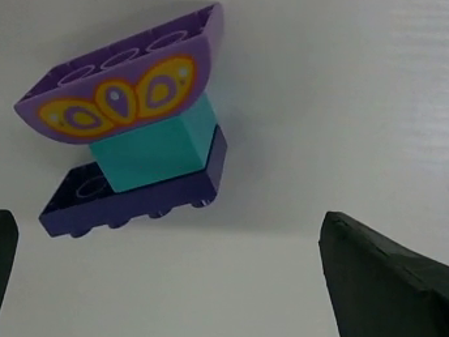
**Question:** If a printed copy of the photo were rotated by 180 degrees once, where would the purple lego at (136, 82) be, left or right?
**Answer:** Right.

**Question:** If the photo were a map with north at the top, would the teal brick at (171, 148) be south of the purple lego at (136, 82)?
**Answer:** Yes.

